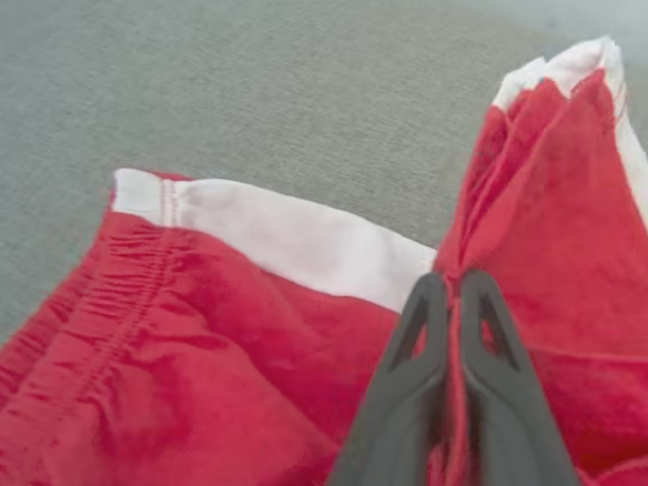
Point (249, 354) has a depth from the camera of 179 mm.
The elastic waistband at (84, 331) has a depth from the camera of 181 mm.
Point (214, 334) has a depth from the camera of 179 mm.
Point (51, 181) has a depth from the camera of 258 mm.
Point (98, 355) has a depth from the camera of 175 mm.
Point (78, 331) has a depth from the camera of 182 mm.
